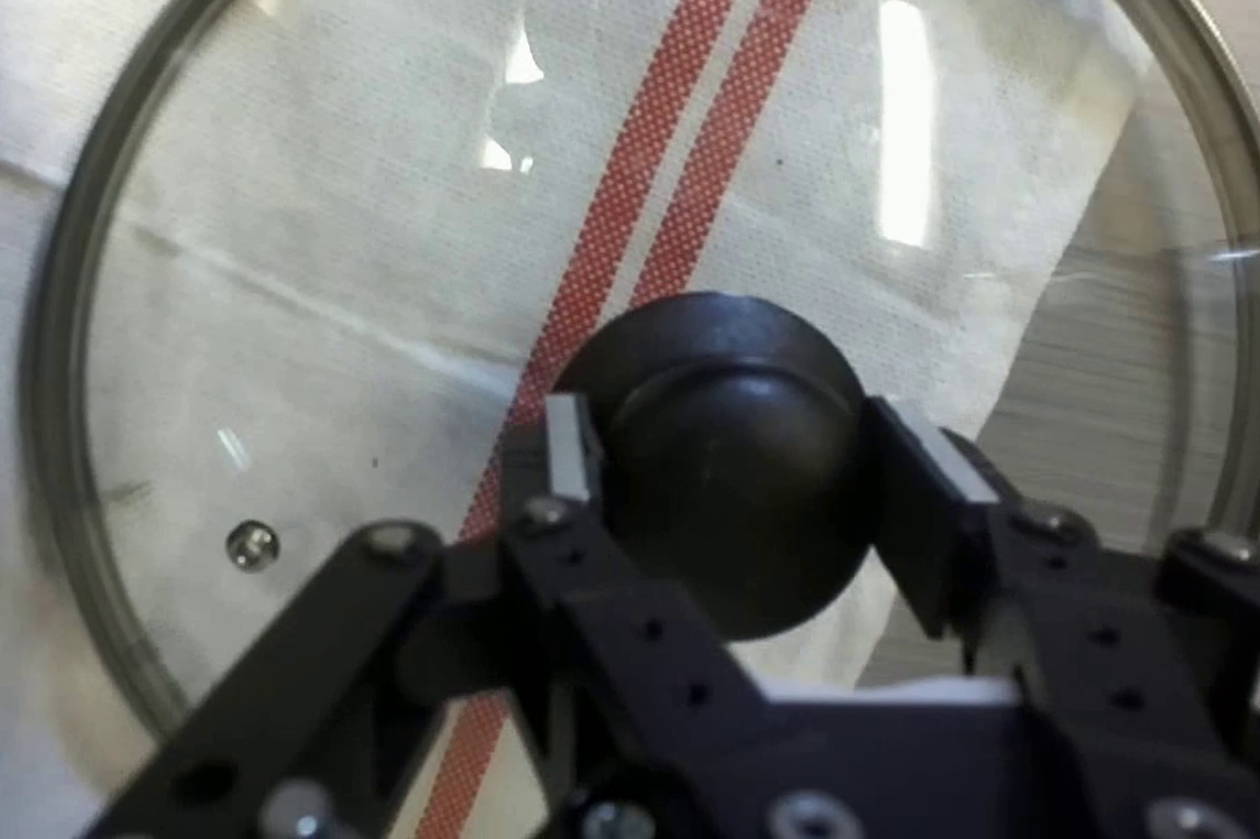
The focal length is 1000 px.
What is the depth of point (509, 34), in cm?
19.2
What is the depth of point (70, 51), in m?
0.189
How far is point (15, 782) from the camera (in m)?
0.215
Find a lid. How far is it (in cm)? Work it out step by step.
Location: (534, 90)
Endpoints: (32, 333), (1254, 115)
Span in pixels = √((1254 − 32)² + (333 − 115)²) = 1241 px
Physical span ≈ 24.0 cm
Distance from the camera = focal length × physical span / span in pixels = 1000 × 24.0 / 1241 = 19.3 cm
